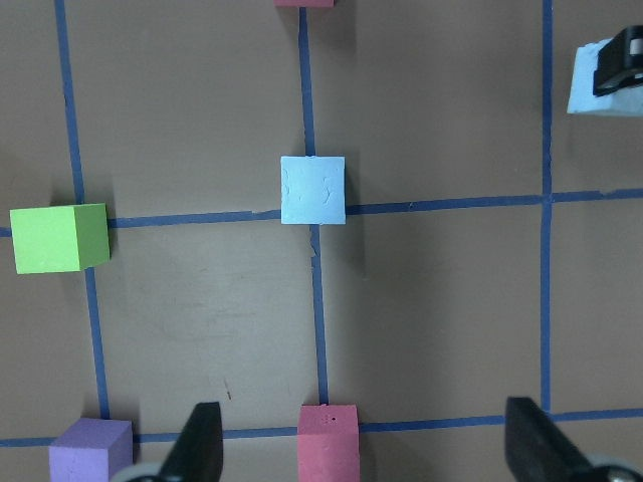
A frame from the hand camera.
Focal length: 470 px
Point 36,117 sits 0.473 metres from the camera.
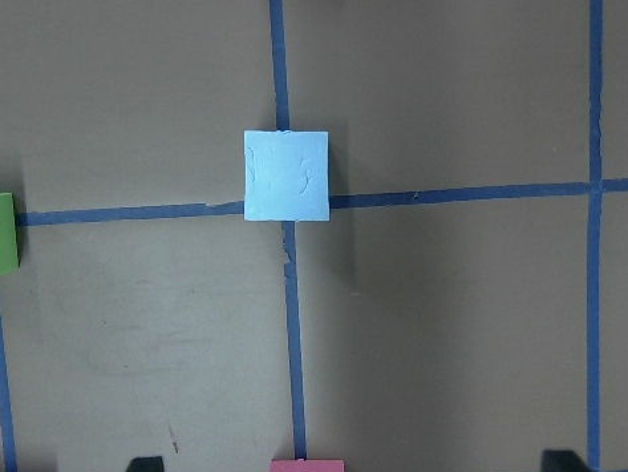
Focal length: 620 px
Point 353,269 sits 0.488 metres from the camera.
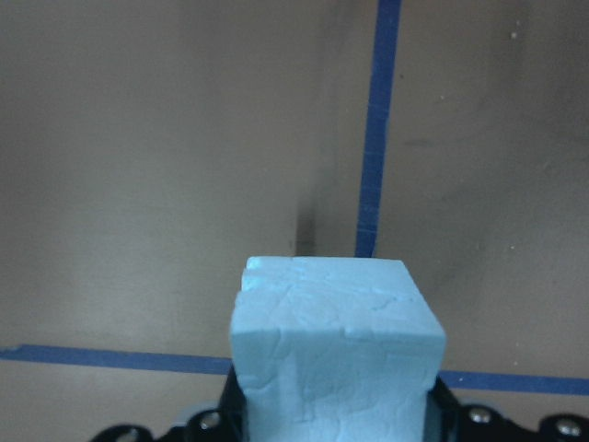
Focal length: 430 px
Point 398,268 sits 0.156 metres from the camera.
